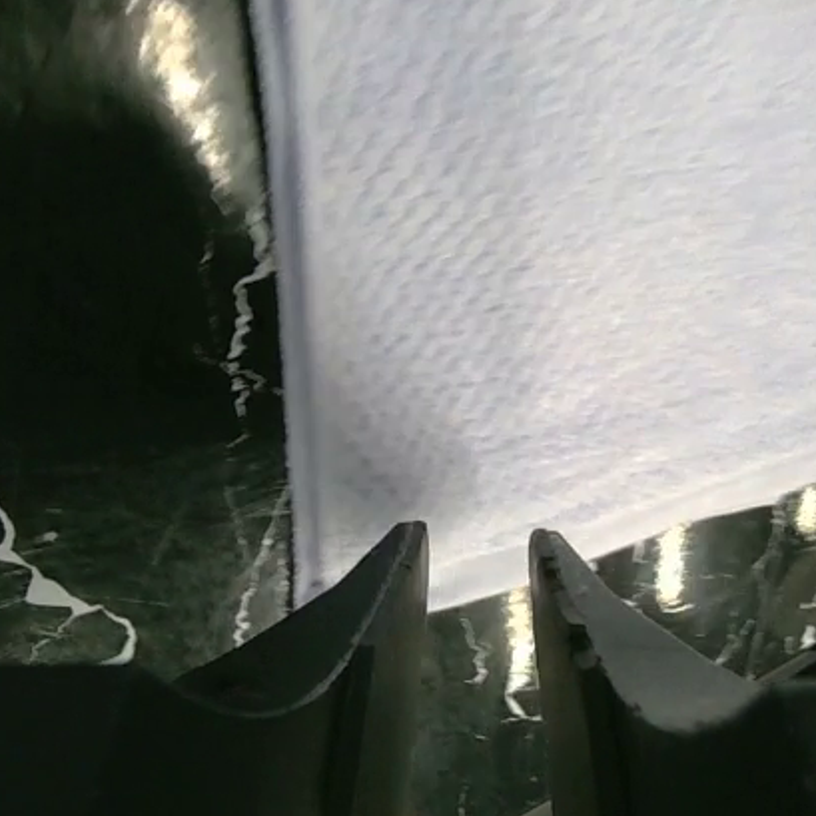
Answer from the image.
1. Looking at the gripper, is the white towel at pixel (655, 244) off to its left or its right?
Right.
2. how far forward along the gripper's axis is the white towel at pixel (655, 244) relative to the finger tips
Approximately 0.063 m.
